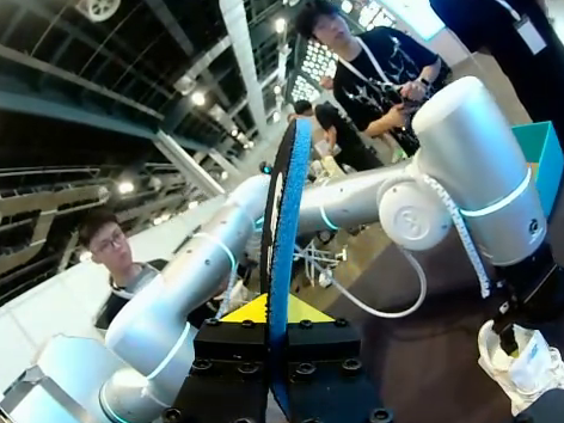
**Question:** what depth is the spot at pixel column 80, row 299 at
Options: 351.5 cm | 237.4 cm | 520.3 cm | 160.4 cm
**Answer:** 237.4 cm

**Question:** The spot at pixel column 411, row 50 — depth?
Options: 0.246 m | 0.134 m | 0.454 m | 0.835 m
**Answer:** 0.835 m

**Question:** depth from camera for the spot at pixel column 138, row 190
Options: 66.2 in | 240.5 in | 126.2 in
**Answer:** 240.5 in

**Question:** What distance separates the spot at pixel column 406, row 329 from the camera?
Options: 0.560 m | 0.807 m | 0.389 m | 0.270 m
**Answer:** 0.560 m

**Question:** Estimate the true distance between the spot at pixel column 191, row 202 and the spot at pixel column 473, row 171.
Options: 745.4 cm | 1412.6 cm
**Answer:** 745.4 cm

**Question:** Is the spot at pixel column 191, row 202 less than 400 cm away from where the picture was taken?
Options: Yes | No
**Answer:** No

